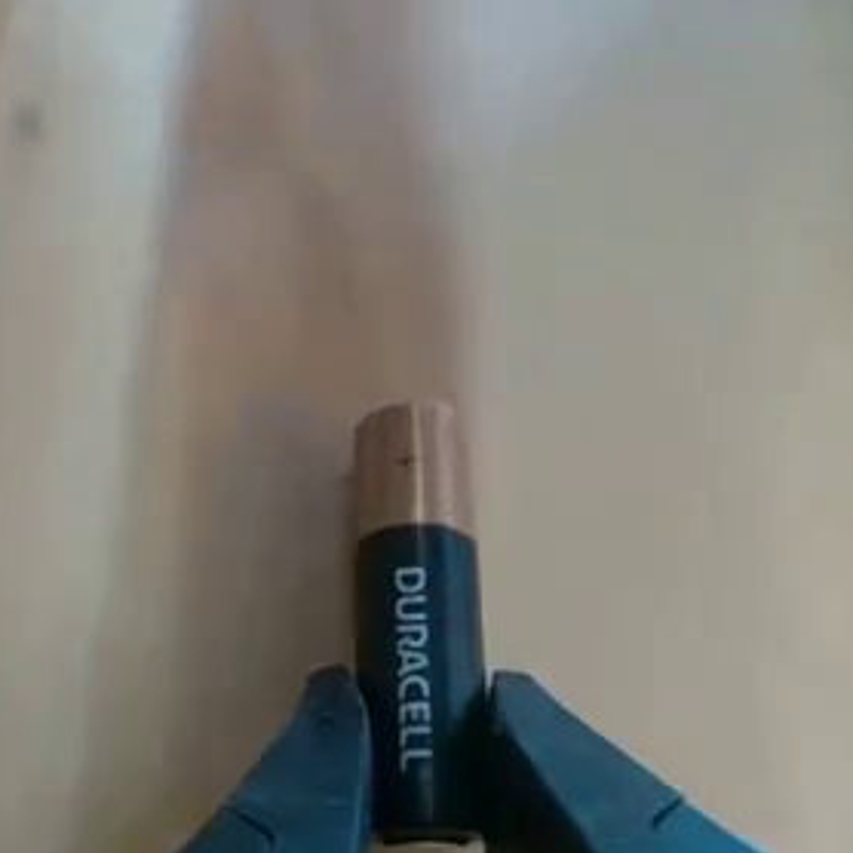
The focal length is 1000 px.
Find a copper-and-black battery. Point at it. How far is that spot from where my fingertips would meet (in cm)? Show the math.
Where the fingertips would meet: at (425, 721), depth ≈ 10.9 cm
Copper-and-black battery: at (415, 572), depth ≈ 10.2 cm
Forward = object depth − fingertip depth = 10.2 − 10.9 = -0.7 cm
Right of the fingertips ≈ -0.2 cm
Down from the fingertips ≈ -1.6 cm
Distance = √(forward² + right² + down²) = √((-0.7)² + (-0.2)² + (-1.6)²) = 1.8 cm
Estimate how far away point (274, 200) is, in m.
0.134
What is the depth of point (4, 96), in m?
0.132
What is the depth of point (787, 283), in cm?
14.5
